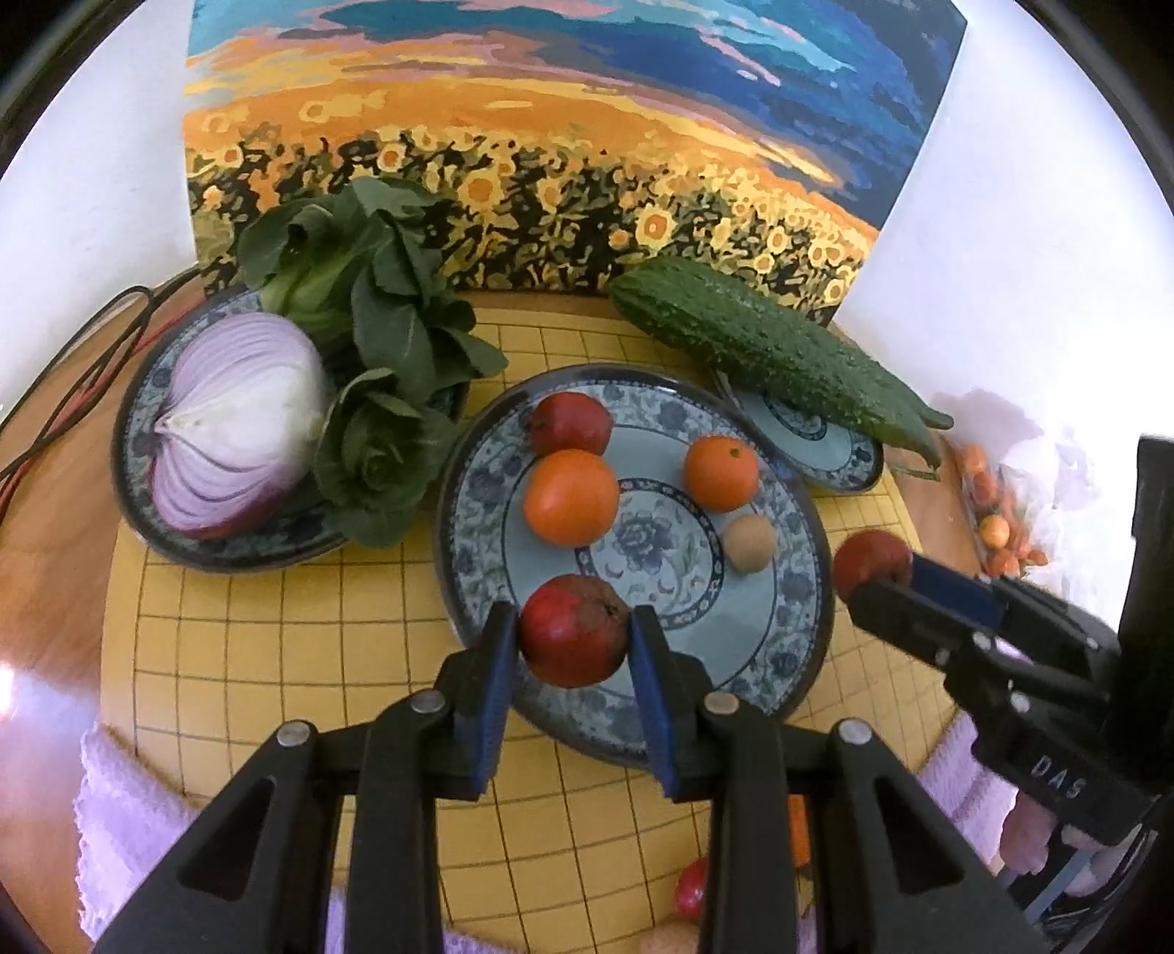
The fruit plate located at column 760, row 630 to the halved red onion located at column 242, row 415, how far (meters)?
0.213
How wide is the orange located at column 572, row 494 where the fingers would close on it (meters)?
0.032
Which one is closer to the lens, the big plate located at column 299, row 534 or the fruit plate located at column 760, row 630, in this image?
big plate
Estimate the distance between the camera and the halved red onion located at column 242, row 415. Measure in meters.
0.114
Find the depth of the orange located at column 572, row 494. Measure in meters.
0.148
